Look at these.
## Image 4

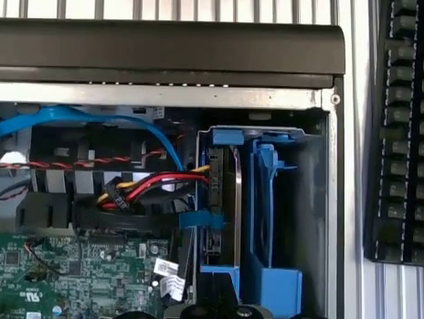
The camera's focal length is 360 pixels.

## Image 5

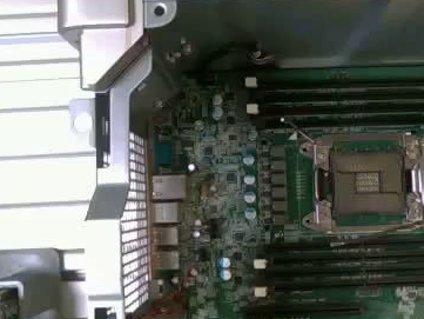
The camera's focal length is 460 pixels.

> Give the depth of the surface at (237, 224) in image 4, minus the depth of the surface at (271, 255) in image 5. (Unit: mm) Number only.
-142
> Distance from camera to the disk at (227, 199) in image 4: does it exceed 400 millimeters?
no
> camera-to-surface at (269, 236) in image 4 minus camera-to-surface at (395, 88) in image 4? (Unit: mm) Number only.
-118
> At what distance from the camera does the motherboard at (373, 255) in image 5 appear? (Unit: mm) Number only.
343
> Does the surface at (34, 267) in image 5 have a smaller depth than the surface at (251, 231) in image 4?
no
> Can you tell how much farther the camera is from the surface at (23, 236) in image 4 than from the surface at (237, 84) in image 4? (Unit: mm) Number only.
138
